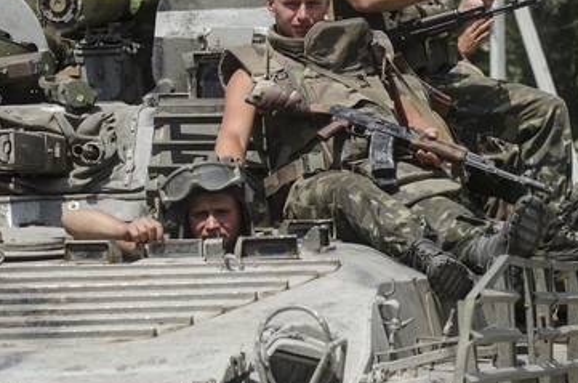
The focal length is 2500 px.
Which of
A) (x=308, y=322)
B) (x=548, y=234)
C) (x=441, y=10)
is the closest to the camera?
(x=308, y=322)

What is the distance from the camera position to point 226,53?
34.8ft

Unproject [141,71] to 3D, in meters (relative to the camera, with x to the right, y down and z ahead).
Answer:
(-0.72, -0.59, 12.38)

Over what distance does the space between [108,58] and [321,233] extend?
321cm

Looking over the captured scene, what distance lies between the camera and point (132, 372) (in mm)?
7754

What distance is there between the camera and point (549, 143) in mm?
11589

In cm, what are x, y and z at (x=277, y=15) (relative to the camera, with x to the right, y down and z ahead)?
(-5, -75, 1072)

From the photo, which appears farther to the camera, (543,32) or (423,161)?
(543,32)

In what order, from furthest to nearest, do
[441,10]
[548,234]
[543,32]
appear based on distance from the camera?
[543,32] > [441,10] > [548,234]

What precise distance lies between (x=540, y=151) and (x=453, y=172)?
104 centimetres

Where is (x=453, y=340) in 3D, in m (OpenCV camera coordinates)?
(0.57, 0.51, 8.61)

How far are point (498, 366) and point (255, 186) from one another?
2372 mm

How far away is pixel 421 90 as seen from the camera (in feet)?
36.3

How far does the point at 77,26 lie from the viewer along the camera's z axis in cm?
1208

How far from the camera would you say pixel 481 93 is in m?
11.7

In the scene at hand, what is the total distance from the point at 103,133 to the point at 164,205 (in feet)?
3.42

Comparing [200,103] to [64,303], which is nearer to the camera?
[64,303]

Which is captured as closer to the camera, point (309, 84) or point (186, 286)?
point (186, 286)

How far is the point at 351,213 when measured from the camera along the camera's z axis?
981 cm

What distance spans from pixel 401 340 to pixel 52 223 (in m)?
2.34

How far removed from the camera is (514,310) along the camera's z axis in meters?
9.29

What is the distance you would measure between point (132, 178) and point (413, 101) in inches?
50.5

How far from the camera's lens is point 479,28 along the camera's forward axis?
12.8 meters
